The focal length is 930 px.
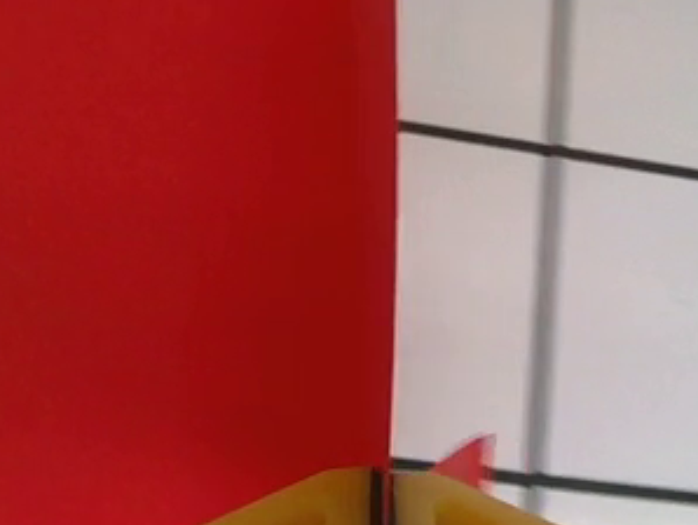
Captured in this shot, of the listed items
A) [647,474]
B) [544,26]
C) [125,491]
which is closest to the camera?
[125,491]

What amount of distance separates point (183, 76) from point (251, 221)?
0.148 ft

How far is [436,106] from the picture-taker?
28.9cm

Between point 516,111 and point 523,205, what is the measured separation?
0.031 m

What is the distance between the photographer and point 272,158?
253 millimetres

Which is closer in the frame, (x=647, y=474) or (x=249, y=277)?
(x=249, y=277)

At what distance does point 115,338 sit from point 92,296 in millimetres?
13

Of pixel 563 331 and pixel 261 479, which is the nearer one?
pixel 261 479

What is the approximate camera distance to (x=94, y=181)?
248 millimetres

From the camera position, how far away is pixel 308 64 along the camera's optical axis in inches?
10.14

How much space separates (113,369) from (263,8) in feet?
0.351

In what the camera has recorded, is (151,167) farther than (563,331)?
No

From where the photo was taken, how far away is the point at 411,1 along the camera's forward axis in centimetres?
29.3

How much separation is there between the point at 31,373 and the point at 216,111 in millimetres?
84

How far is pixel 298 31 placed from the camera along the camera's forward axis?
0.850 feet

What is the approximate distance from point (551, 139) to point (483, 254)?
45mm

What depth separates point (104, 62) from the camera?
0.832ft

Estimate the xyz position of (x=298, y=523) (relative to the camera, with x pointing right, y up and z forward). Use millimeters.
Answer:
(-4, -22, 81)

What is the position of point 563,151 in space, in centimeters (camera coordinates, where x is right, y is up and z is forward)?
(6.8, 3.6, 29.2)

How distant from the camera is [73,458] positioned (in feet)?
0.784

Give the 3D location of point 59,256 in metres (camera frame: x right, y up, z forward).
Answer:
(-0.076, 0.002, 0.245)

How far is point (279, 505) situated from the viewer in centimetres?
8.4

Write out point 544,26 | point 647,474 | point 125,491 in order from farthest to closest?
1. point 544,26
2. point 647,474
3. point 125,491
